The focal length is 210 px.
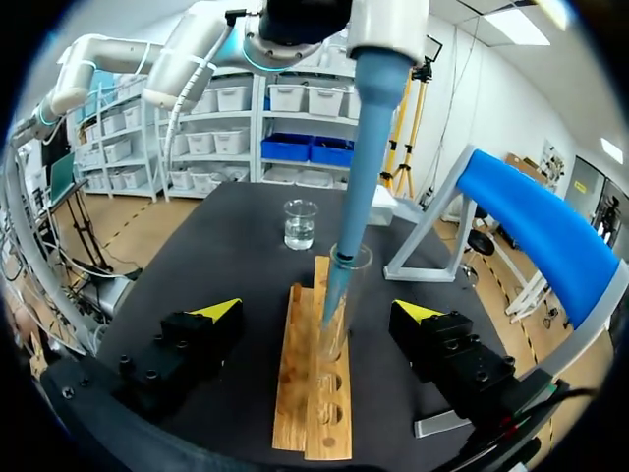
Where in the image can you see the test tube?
[336,324]

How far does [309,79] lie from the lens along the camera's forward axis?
1.678 m

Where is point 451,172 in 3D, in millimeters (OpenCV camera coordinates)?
(200, -86, 258)

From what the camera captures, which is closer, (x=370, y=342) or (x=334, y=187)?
(x=370, y=342)

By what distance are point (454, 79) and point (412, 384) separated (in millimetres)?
2811

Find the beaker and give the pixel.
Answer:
(300, 222)

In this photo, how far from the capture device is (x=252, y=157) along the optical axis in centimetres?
174.1

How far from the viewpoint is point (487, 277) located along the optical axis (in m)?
1.503

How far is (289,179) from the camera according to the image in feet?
6.499

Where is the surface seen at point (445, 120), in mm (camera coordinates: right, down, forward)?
(1493, -1283, 1857)

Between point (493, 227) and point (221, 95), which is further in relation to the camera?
point (493, 227)

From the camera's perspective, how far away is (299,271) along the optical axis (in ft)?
1.204

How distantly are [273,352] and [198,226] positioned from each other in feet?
1.150

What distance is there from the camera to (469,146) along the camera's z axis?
232 millimetres

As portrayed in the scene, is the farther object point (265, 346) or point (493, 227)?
point (493, 227)

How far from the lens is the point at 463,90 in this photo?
162.8cm

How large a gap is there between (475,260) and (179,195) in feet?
10.908

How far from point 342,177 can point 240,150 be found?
3.674 feet

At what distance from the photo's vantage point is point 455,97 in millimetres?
1698
